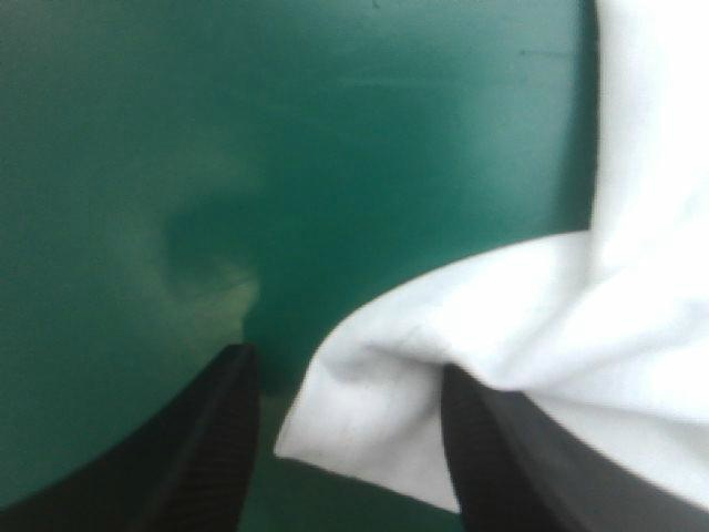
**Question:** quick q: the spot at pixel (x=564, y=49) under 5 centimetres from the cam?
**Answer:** no

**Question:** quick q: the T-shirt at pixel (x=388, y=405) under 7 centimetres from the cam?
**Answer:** no

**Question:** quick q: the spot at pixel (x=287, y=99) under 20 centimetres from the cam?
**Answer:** yes

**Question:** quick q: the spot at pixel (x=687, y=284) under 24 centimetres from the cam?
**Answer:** yes

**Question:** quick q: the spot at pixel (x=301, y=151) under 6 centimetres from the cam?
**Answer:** no

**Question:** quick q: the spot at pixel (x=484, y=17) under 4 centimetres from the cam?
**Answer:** no

